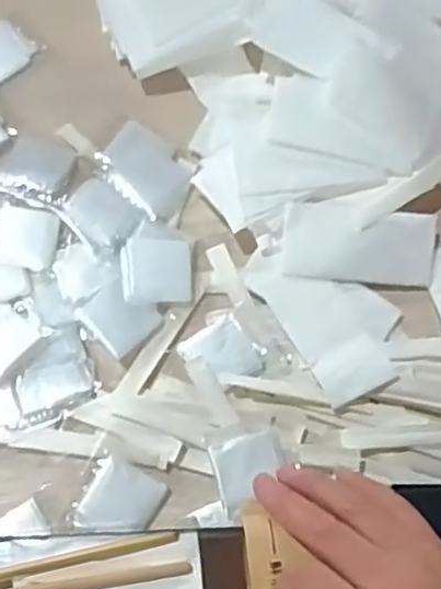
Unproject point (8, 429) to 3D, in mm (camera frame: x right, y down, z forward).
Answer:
(-122, 78, 369)

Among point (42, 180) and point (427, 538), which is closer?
point (427, 538)

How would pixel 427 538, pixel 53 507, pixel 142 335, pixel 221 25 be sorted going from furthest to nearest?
pixel 221 25 > pixel 142 335 > pixel 53 507 > pixel 427 538

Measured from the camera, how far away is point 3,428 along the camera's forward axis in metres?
0.369

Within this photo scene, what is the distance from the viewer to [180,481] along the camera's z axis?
383mm

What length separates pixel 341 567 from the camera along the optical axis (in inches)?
12.03

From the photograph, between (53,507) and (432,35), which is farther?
(432,35)

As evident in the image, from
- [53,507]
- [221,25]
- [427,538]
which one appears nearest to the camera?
[427,538]

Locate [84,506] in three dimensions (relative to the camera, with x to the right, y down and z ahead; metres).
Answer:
(-0.077, 0.120, 0.364)

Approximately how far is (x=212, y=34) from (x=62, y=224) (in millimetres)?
157

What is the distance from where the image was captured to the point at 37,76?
0.454 meters

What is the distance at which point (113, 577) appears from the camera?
0.342 m

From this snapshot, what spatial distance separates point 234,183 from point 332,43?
4.28 inches

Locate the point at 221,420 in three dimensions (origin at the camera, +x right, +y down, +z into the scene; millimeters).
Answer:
(0, 73, 382)

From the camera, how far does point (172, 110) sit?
0.460 meters

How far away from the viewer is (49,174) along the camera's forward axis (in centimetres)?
42.7

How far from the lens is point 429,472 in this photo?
1.300 ft

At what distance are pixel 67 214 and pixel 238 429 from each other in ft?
0.557

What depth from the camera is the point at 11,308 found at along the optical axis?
1.281 ft

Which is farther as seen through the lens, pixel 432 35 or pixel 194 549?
pixel 432 35

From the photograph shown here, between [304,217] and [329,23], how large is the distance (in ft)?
0.403

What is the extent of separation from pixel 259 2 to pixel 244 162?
10.8cm

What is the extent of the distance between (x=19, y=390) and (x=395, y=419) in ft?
0.731
